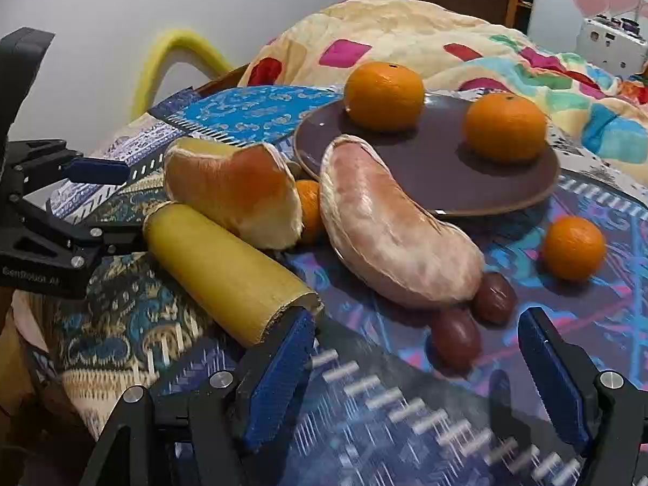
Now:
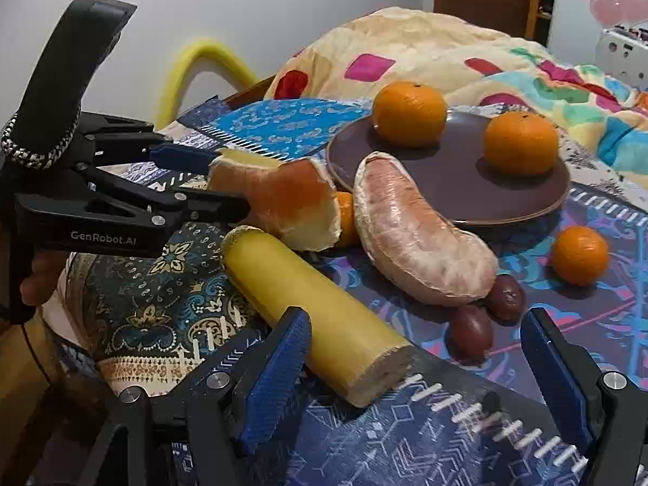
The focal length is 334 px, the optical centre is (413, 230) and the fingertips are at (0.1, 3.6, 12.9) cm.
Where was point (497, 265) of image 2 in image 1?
[483, 261]
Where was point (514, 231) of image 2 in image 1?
[500, 222]
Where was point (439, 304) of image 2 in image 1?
[419, 307]
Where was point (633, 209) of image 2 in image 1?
[626, 197]
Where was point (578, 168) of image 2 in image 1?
[566, 154]
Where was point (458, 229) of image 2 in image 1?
[438, 221]
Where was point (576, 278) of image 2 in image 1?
[570, 273]
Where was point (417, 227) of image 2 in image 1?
[392, 219]
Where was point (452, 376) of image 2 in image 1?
[435, 390]
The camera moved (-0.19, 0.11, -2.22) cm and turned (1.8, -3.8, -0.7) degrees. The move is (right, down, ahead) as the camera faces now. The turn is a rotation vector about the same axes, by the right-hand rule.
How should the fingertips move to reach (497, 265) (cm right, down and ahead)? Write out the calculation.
In image 1: (483, 261)
Lens distortion: small
With the camera's turn undone = (483, 261) rotated by (-1.8, 3.8, 0.7) degrees = (506, 273)
Disparity in x = 506 - 497 = 9 px, too small to triangulate
Estimated depth ≈ 17.9 cm
Right of the camera ≈ 4.6 cm
Down from the camera ≈ 2.0 cm
Offset = (right, down, depth) - fingertips = (4.6, 2.0, 17.9) - (0.1, 3.6, 12.9) = (4.5, -1.6, 5.0) cm
Between the fingers? no
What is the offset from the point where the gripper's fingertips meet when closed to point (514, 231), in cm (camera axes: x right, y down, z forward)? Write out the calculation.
In image 1: (500, 222)
Lens distortion: too large to triangulate
Estimated depth ≈ 21.9 cm
Right of the camera ≈ 6.9 cm
Down from the camera ≈ 0.1 cm
Offset = (right, down, depth) - fingertips = (6.9, 0.1, 21.9) - (0.1, 3.6, 12.9) = (6.8, -3.5, 9.0) cm
Between the fingers? no
